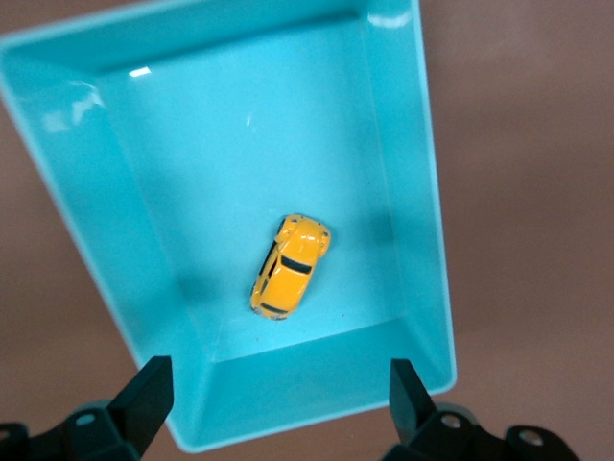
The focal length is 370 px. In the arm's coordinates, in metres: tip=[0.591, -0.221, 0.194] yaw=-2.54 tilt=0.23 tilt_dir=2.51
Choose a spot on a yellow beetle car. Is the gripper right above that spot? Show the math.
Yellow beetle car: at (301, 242)
Spot straight below the gripper: (279, 231)
Error right in the picture ≈ 0.020 m
Error up in the picture ≈ -0.009 m
Picture right, in the arm's axes = (cos(yaw), sin(yaw)) = (cos(-2.54), sin(-2.54)) = (-0.824, -0.566)
Picture up, in the arm's axes = (-sin(yaw), cos(yaw)) = (0.566, -0.824)
Move = error right × picture right + error up × picture up = 0.020 × (-0.824, -0.566) + (-0.009) × (0.566, -0.824) = (-0.022, -0.004) m
Target = tip + move = (0.591, -0.221) + (-0.022, -0.004) = (0.569, -0.225) m
Length of the move = √((-0.022)² + (-0.004)²) = 0.022 m
Lined up (within 0.02 m)? 0.022 ≥ 0.02, so no
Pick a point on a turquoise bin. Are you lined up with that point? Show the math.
Turquoise bin: at (182, 124)
Spot straight below the gripper: (279, 231)
Error right in the picture ≈ -0.077 m
Error up in the picture ≈ 0.096 m
Picture right, in the arm's axes = (cos(yaw), sin(yaw)) = (cos(-2.54), sin(-2.54)) = (-0.824, -0.566)
Picture up, in the arm's axes = (-sin(yaw), cos(yaw)) = (0.566, -0.824)
Move = error right × picture right + error up × picture up = -0.077 × (-0.824, -0.566) + 0.096 × (0.566, -0.824) = (0.118, -0.036) m
Target = tip + move = (0.591, -0.221) + (0.118, -0.036) = (0.709, -0.257) m
Length of the move = √(0.118² + (-0.036)²) = 0.123 m
Lined up (within 0.02 m)? 0.123 ≥ 0.02, so no
